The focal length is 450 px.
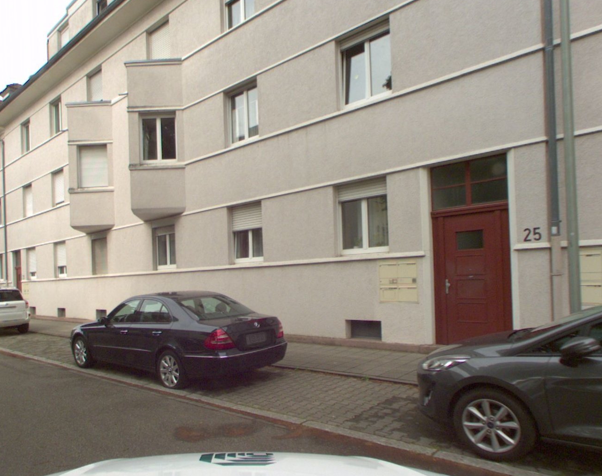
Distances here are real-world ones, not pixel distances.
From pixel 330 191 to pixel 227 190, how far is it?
3.11 m

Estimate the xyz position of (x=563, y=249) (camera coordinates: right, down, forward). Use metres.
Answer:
(3.86, 0.21, 7.52)

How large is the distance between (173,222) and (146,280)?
2326 millimetres

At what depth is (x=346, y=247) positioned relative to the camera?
10437 millimetres

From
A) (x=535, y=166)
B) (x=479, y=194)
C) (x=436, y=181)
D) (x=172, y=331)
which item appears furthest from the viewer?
(x=479, y=194)

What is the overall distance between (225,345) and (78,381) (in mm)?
2898

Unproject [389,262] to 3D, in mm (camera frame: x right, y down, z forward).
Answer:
(1618, 491, 9021)

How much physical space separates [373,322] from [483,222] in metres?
2.75

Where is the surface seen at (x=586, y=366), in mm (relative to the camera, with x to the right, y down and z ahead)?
(2090, 966, 3681)

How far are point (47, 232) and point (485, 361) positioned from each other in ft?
65.8

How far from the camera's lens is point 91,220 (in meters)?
15.0

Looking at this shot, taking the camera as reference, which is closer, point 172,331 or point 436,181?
point 172,331

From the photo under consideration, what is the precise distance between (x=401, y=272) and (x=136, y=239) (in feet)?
29.6

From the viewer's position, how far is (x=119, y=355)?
295 inches

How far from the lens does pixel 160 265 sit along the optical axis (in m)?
13.9

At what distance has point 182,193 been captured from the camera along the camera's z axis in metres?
12.8

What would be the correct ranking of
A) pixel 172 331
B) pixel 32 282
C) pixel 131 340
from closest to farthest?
pixel 172 331 < pixel 131 340 < pixel 32 282

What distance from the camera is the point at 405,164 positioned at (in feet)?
29.5

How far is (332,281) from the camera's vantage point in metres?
9.82

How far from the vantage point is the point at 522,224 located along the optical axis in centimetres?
781

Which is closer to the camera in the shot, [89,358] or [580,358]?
[580,358]

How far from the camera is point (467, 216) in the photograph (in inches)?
334
